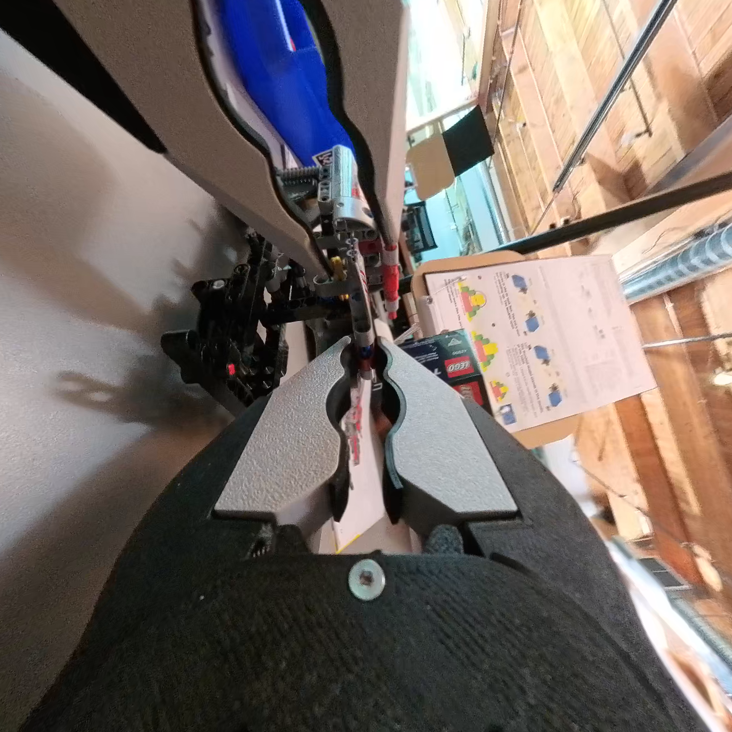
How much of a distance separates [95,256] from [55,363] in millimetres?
42

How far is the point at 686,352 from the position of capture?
350.9 cm

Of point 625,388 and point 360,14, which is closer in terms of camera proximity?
point 360,14

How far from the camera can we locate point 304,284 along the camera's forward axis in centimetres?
16.5

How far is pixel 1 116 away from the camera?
0.296ft

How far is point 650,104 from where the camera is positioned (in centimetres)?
313.3

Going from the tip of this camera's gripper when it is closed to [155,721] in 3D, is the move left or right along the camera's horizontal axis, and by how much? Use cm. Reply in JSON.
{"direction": "left", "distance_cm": 2.5}

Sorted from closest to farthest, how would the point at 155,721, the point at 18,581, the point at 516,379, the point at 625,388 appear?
the point at 155,721 < the point at 18,581 < the point at 516,379 < the point at 625,388

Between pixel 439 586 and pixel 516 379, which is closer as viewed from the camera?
pixel 439 586

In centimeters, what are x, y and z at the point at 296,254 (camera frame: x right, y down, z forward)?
(-2.6, -4.2, 11.5)

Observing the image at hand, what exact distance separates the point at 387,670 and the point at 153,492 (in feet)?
0.321

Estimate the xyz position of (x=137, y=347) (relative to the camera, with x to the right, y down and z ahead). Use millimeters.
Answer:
(-83, -7, 112)

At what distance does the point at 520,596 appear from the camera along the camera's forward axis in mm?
48

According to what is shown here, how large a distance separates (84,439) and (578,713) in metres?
0.121

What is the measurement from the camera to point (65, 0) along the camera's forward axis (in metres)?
0.061

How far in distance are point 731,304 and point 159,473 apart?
3950 millimetres

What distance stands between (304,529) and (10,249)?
0.109 m

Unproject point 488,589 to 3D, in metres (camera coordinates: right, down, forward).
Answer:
(0.019, 0.035, 0.049)

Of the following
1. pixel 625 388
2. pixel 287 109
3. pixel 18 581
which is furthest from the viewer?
pixel 625 388

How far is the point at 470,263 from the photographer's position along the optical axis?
531 mm

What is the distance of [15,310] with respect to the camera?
8.2 centimetres

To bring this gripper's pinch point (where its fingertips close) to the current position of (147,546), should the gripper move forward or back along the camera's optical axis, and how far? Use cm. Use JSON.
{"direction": "back", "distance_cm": 9.5}

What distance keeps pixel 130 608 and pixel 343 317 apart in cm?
11.9

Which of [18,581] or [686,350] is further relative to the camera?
[686,350]

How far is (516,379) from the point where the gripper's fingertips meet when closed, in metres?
0.438

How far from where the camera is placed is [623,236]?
3.180 meters

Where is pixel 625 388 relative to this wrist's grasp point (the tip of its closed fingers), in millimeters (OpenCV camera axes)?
(482, 56, 417)
